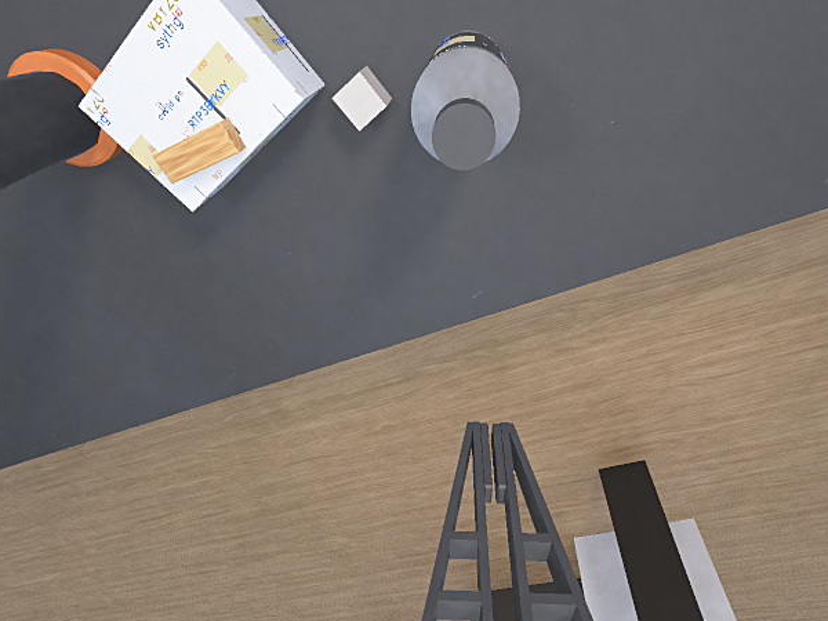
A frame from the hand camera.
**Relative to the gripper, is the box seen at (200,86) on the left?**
yes

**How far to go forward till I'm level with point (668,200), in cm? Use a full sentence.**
Counting only the direction the gripper points, point (668,200) is ahead of the jaw tips by 34.2 cm.

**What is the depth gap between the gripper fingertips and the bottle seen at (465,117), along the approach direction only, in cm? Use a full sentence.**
The remaining forward travel before the fingers are even with the bottle seen at (465,117) is 16.2 cm.

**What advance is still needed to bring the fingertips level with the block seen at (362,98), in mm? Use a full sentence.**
Along the gripper's pointing direction, the block seen at (362,98) lies ahead of the fingertips by 322 mm.

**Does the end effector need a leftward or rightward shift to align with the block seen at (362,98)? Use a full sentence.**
Measured against the claw, the block seen at (362,98) lies left.

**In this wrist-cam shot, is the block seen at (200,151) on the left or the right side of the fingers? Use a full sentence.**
The block seen at (200,151) lies to the gripper's left.

